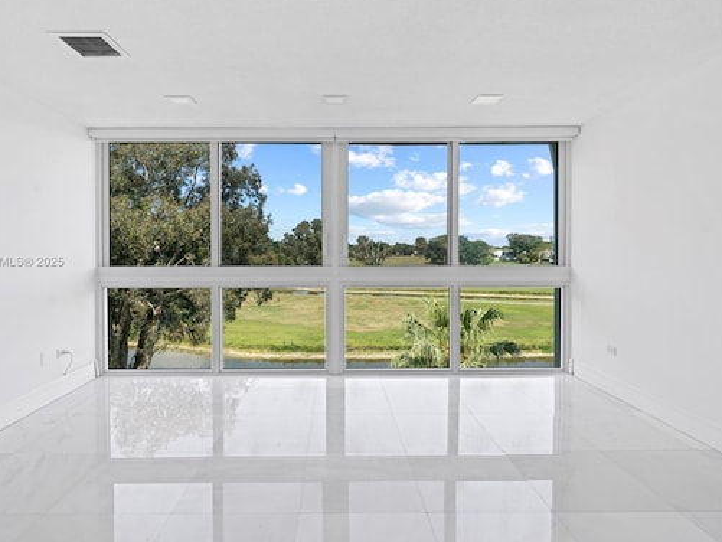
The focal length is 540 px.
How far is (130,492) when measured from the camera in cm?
308

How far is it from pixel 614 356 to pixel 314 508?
362 cm

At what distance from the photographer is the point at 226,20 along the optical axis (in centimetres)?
311

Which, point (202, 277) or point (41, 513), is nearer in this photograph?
point (41, 513)

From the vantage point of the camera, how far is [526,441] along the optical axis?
13.2ft

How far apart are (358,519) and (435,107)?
365cm

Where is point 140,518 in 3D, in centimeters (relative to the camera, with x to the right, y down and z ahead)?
(-114, 127, 278)

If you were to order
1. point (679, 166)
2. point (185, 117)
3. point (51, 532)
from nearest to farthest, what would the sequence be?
point (51, 532) → point (679, 166) → point (185, 117)

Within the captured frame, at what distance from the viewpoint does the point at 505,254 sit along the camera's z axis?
6.32 metres

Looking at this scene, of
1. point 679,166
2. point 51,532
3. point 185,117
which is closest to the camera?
point 51,532

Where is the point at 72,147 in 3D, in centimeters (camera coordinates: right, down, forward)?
(-295, -126, 544)

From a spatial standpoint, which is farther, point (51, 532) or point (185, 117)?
point (185, 117)

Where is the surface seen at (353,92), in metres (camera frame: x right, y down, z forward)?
(-0.06, -1.49, 4.53)

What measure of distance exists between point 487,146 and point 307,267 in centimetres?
249

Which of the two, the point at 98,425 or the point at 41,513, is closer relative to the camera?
the point at 41,513

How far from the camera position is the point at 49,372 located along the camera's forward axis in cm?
496

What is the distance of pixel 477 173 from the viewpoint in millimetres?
6317

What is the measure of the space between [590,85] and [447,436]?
3005 mm

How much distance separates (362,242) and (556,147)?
8.20ft

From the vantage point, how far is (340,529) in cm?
271

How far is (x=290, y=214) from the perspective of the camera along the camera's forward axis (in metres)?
6.21

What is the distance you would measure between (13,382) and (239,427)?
191 centimetres

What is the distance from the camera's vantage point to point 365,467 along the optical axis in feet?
11.4
